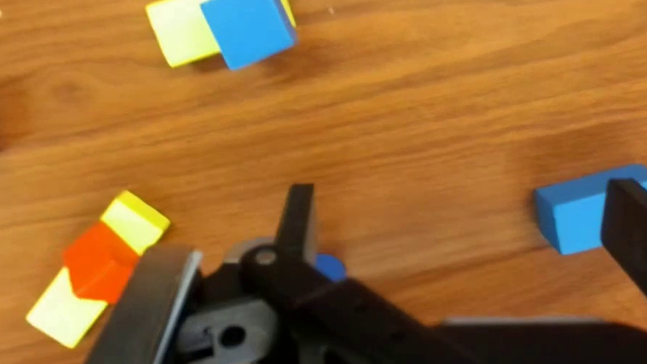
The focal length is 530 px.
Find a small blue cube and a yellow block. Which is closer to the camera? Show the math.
Small blue cube: pixel (244, 14), depth ≈ 21.3 cm
Yellow block: pixel (63, 314), depth ≈ 29.6 cm
Comparison: 21.3 < 29.6
Closer to the camera: small blue cube
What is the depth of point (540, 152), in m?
0.298
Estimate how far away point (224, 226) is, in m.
0.303
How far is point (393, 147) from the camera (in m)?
0.295
